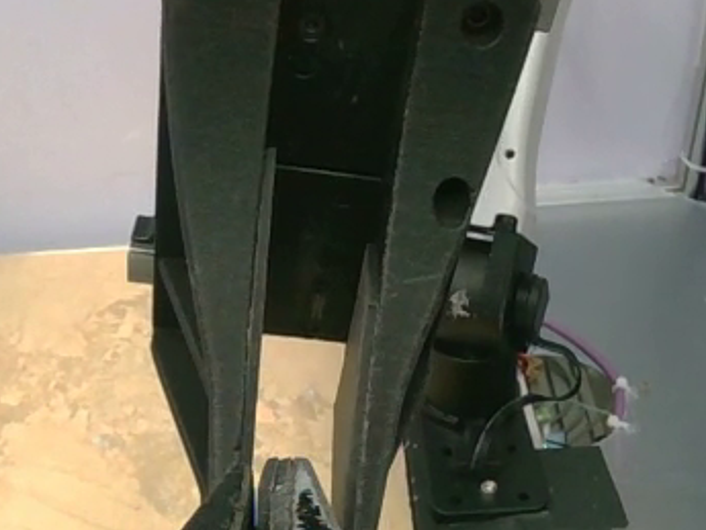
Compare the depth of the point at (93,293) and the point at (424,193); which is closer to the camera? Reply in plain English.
Between the point at (93,293) and the point at (424,193), the one closer to the camera is the point at (424,193).

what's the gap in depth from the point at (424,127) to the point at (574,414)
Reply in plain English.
The depth of the point at (574,414) minus the depth of the point at (424,127) comes out to 41.7 centimetres.

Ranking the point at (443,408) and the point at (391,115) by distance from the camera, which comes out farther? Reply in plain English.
Looking at the point at (443,408) and the point at (391,115), the one further back is the point at (443,408).

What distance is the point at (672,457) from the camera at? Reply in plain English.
The distance from the camera to the point at (672,457) is 55.2 centimetres.

